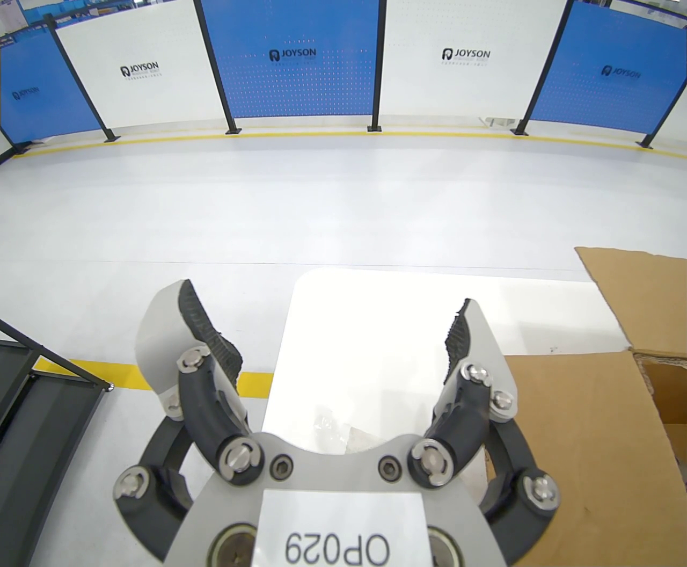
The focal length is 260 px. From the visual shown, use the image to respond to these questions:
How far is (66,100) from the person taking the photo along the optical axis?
232.4cm

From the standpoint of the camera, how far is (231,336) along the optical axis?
3.714ft

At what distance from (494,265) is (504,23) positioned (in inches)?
82.38

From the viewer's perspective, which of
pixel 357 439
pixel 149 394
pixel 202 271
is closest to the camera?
pixel 357 439

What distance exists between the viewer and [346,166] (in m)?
2.041

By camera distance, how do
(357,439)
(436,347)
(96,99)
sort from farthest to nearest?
(96,99)
(436,347)
(357,439)

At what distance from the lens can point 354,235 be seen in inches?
59.70

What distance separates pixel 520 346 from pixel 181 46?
3.164 meters

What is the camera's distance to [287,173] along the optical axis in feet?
6.520

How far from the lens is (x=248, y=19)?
1.897 metres

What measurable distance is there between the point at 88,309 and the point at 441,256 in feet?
6.184

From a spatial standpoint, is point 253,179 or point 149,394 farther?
point 253,179

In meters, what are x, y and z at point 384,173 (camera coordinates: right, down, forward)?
(0.415, -0.888, 1.971)

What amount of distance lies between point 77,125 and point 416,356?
4027 mm

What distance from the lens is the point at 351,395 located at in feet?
1.092

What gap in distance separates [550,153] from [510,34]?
105.2cm

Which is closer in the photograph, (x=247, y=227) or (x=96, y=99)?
(x=247, y=227)

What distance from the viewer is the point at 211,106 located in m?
2.402

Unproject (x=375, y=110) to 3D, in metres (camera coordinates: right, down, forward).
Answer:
(0.420, -1.673, 2.372)

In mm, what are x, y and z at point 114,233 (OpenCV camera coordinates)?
(-1403, -352, 1602)

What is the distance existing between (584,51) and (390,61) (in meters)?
1.692

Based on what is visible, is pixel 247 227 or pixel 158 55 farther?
pixel 158 55

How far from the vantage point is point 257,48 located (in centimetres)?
204.4
